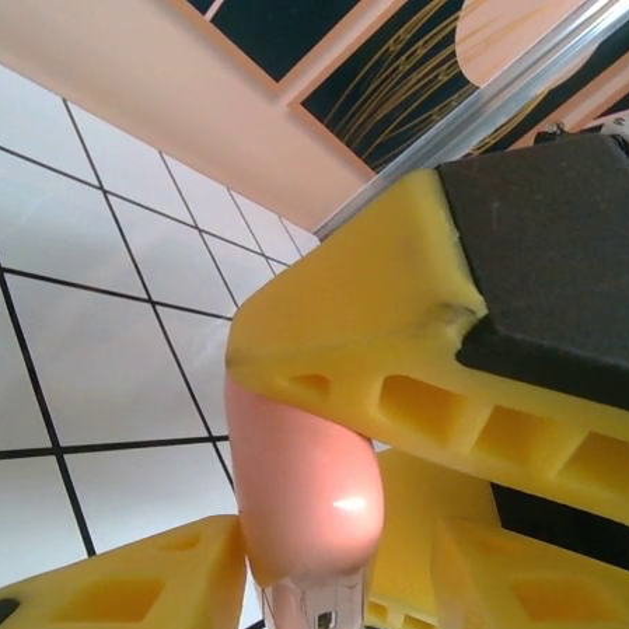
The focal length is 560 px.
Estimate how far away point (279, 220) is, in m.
0.675
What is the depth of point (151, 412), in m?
0.293
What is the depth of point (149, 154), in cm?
48.8
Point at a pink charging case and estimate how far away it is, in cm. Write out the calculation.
Position in the image: (307, 475)
Endpoints: (239, 519), (383, 503)
Apparent size = √((383 - 239)² + (519 - 503)²) = 145 px
Actual size ≈ 2.1 cm
Depth = focal length × actual size / apparent size = 560 × 2.1 / 145 = 8.1 cm
